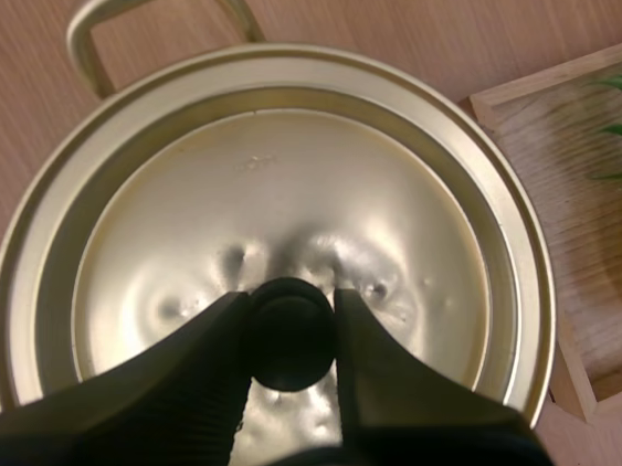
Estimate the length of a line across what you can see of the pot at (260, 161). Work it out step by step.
Actual size ≈ 14.8 cm
Opposite edges: (33, 183), (526, 196)
Size in pixels = √((526 − 33)² + (196 − 183)²) = 493 px
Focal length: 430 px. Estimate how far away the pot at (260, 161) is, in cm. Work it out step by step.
Depth = focal length × actual size ÷ size in pixels = 430 × 14.8 ÷ 493 = 12.9 cm
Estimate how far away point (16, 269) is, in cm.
12.1
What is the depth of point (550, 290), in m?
0.139
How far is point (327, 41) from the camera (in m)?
0.210
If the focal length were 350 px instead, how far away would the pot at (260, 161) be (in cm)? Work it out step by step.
Depth = focal length × actual size ÷ size in pixels = 350 × 14.8 ÷ 493 = 10.5 cm
